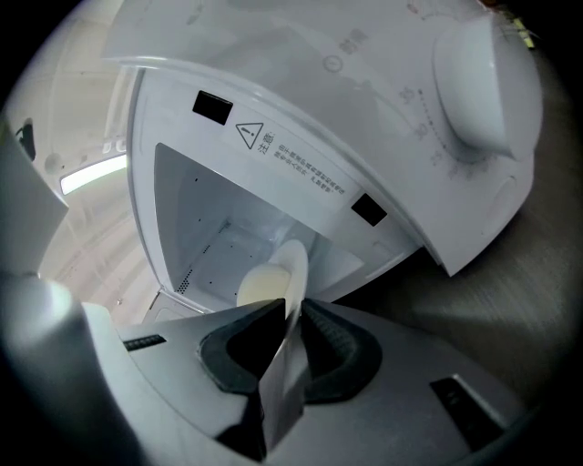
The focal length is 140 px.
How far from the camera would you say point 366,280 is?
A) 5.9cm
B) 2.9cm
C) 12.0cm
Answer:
C
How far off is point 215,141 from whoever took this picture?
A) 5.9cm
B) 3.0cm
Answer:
A
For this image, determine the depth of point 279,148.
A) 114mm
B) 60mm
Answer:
B
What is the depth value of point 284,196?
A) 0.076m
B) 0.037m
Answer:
A
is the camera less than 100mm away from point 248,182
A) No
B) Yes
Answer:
B
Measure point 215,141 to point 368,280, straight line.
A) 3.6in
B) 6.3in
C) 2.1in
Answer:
B
